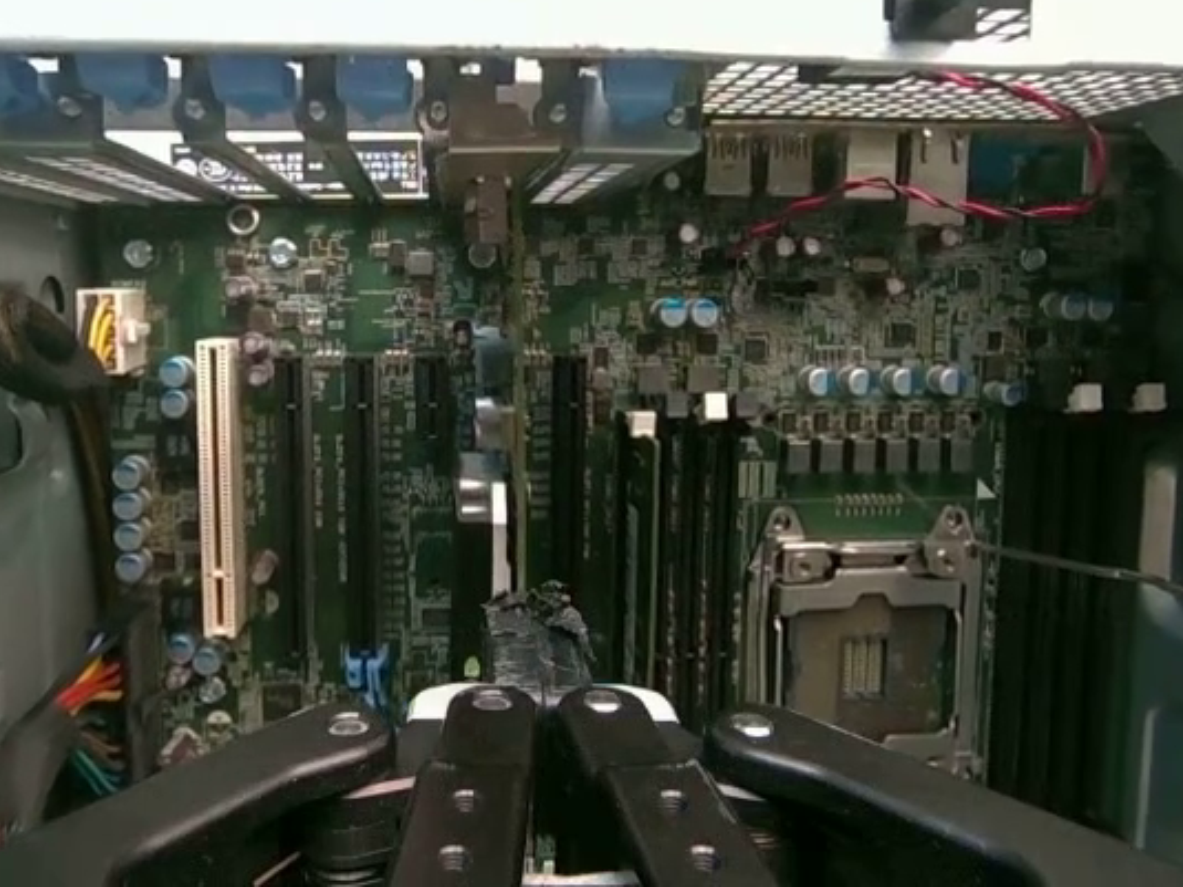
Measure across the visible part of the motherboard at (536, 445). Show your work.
Actual size ≈ 27.4 cm
Opposite edges: (114, 440), (1005, 452)
Apparent size = √((1005 − 114)² + (452 − 440)²) = 891 px
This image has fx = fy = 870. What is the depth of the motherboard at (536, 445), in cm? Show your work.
Distance = focal length × actual size / apparent size = 870 × 27.4 / 891 = 26.8 cm
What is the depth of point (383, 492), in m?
0.263
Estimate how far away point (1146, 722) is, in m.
0.276
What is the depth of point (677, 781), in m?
0.089
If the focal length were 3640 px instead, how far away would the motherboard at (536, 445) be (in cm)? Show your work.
Distance = focal length × actual size / apparent size = 3640 × 27.4 / 891 = 111.9 cm
